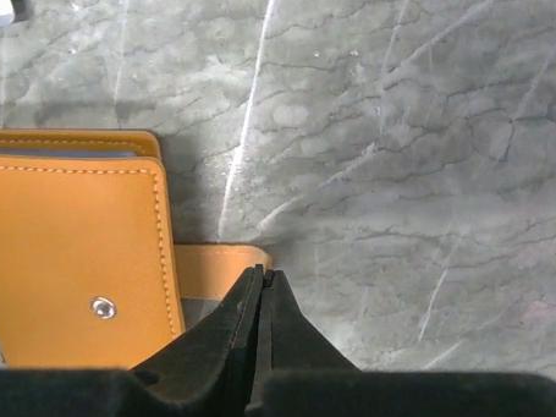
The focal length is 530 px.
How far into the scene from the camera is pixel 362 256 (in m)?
0.176

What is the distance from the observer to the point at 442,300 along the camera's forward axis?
0.180m

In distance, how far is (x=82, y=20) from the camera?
0.498 feet

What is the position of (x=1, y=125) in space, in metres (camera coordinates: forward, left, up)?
(0.170, 0.089, 0.027)

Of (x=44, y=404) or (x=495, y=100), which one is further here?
(x=495, y=100)

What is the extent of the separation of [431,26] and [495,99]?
0.091 feet

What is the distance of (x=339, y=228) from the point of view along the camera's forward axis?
0.172 meters

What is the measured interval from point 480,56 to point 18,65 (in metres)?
0.134

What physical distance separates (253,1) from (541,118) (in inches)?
3.41

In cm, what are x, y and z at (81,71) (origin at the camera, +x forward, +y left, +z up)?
(15.9, 5.9, 4.1)

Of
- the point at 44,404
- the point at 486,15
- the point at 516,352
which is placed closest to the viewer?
the point at 44,404

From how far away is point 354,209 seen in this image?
0.554 ft

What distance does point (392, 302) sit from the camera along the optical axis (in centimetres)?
18.3

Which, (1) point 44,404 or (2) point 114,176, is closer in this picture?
(1) point 44,404

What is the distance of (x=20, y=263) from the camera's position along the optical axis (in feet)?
0.566

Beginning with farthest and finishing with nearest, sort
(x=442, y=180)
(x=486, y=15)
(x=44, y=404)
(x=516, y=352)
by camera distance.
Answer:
(x=516, y=352)
(x=442, y=180)
(x=486, y=15)
(x=44, y=404)

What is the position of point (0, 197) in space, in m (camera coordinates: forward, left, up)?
(0.159, 0.083, 0.003)

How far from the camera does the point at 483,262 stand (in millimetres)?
172

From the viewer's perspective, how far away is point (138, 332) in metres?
0.181

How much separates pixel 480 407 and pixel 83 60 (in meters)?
0.154

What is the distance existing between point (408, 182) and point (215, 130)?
2.41 inches

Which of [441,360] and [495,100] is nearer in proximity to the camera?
[495,100]
